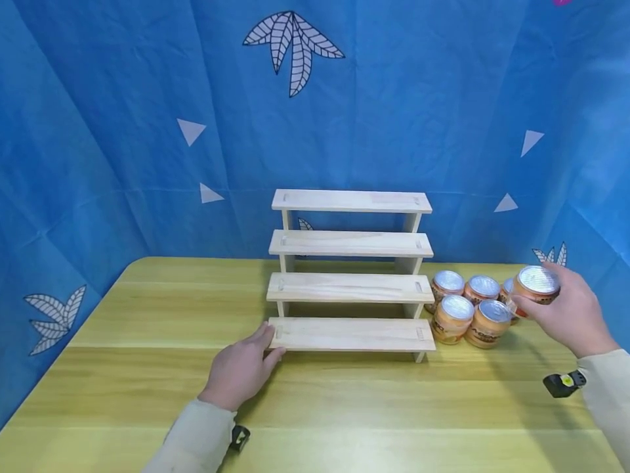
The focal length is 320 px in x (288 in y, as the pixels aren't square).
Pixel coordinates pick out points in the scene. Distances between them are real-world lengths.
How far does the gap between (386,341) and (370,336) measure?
28 millimetres

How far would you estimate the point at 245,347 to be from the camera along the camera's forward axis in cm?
49.1

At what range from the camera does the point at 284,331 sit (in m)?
0.570

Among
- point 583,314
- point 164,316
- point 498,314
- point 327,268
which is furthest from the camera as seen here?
point 327,268

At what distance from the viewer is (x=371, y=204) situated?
0.601 m

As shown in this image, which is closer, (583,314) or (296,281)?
(583,314)

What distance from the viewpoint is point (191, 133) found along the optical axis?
0.600 metres

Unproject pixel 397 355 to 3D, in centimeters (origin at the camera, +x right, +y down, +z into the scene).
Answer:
(15.3, 24.4, 57.9)

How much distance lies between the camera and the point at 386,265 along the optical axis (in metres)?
0.756

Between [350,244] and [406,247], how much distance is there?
0.103 m

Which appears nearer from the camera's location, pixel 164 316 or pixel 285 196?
pixel 285 196

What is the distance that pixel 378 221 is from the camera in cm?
71.0

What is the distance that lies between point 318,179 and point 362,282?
0.798 ft

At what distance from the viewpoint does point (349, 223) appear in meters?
0.719

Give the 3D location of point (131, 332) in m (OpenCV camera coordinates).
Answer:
(-0.354, 0.207, 0.647)

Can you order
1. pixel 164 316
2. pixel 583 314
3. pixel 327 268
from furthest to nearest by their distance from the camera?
pixel 327 268 → pixel 164 316 → pixel 583 314

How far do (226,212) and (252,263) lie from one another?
0.508ft

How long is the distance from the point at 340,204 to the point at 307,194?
7.5cm

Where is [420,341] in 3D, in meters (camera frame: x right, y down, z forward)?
(0.185, 0.204, 0.548)

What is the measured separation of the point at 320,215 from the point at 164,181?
328 millimetres

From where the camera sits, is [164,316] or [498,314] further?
[164,316]

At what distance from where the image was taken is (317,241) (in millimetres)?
599

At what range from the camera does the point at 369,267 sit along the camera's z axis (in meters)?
0.756
